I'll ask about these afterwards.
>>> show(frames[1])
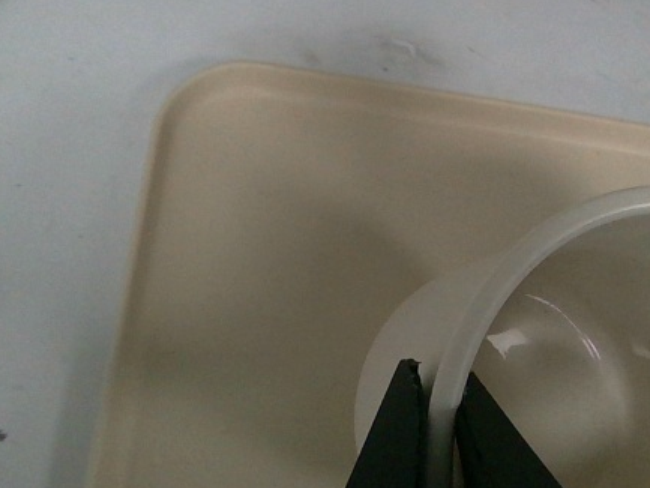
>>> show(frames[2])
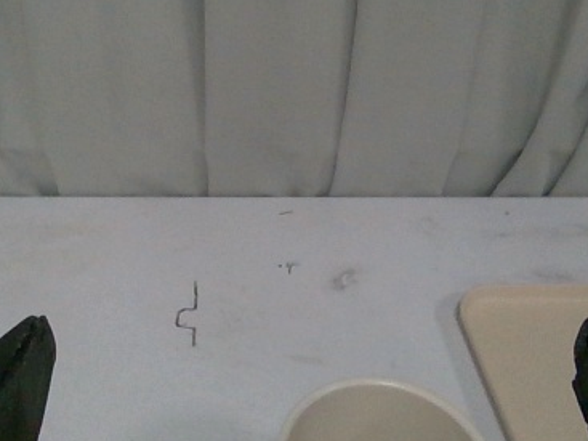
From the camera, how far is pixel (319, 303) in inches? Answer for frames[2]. It's roughly 20.0 inches from the lens.
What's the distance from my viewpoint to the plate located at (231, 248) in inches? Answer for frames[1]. The camera is 8.4 inches from the plate located at (231, 248).
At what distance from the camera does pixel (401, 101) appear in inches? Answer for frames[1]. Approximately 9.6 inches.
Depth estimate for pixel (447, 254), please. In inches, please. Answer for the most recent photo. The camera is 22.5 inches from pixel (447, 254).
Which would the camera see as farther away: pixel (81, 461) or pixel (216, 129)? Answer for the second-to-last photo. Looks like pixel (216, 129).
